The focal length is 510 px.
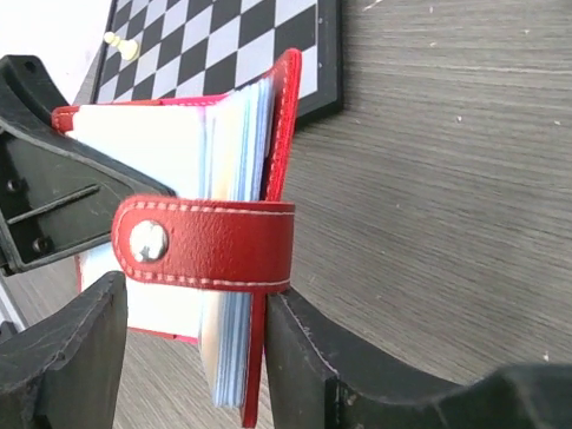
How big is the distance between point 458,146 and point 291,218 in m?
0.171

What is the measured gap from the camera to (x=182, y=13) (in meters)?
0.469

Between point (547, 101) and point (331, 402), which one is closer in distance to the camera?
point (331, 402)

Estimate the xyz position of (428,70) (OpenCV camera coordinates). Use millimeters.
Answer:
(77, -79, 299)

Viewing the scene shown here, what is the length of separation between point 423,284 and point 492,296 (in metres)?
0.031

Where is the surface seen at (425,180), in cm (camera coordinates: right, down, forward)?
(6.9, -1.7, 27.6)

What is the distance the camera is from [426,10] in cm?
31.5

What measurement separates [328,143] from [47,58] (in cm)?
50.4

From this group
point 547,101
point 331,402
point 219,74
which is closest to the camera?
point 331,402

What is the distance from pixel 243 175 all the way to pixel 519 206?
0.156m

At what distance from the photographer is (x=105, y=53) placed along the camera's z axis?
55.9 cm

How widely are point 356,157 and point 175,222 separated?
20.7 centimetres

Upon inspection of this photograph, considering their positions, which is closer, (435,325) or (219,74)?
(435,325)

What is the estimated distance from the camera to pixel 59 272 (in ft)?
1.637

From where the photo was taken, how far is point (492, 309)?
234 millimetres

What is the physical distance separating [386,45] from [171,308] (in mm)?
226

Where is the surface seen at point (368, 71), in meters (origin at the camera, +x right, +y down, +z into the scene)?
(0.049, -0.088, 0.327)

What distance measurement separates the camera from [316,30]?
1.114 feet

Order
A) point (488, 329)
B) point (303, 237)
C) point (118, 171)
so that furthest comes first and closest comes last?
point (303, 237) → point (488, 329) → point (118, 171)

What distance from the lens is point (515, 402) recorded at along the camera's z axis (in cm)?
3.8

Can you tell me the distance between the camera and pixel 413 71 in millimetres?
306

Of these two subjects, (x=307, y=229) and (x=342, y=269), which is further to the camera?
(x=307, y=229)

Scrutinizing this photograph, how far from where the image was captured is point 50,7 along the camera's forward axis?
63.8 cm
